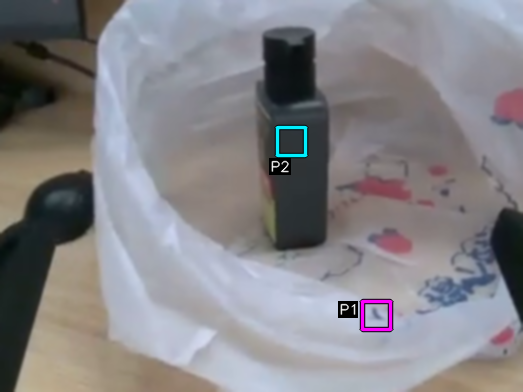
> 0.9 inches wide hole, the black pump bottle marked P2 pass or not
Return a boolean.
false
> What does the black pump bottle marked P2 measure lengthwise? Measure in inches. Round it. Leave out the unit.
5
